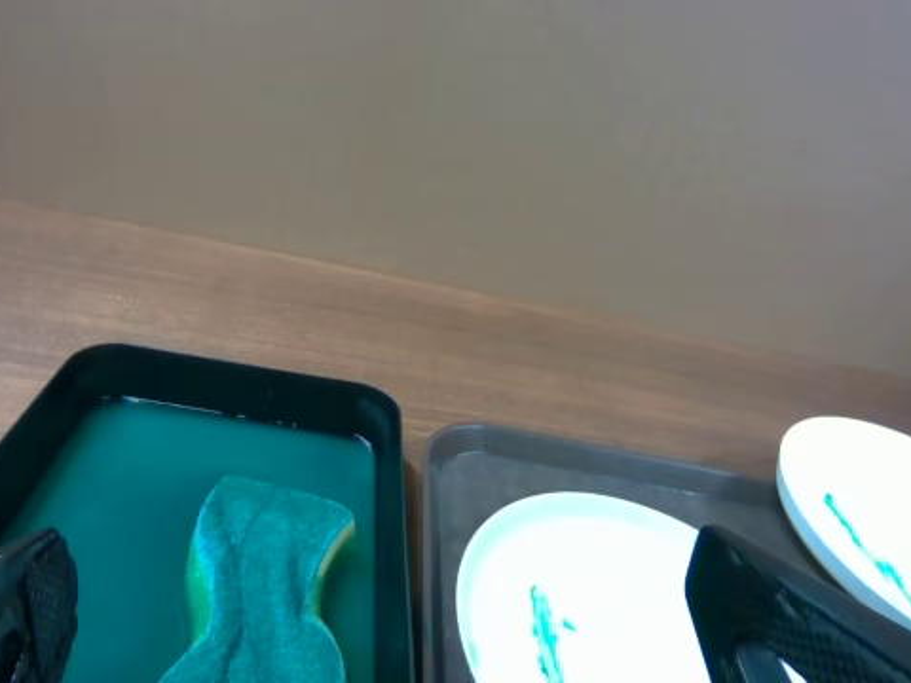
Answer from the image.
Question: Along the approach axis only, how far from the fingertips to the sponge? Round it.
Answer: 13 centimeters

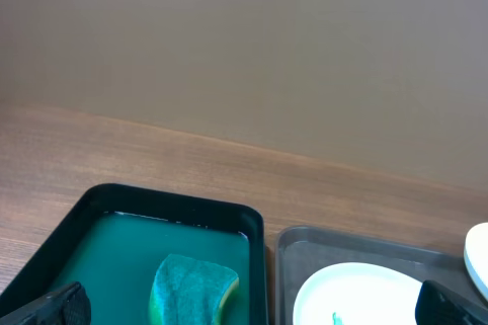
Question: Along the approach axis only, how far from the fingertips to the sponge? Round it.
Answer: 13 centimeters

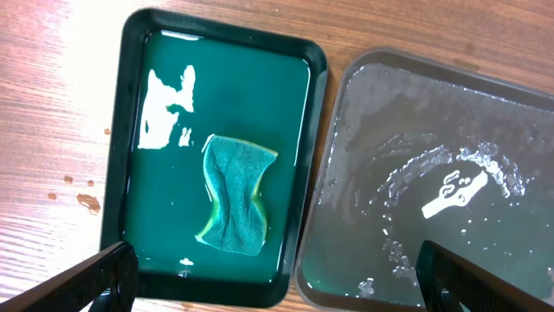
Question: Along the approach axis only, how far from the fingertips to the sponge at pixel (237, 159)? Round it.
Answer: 17 centimeters

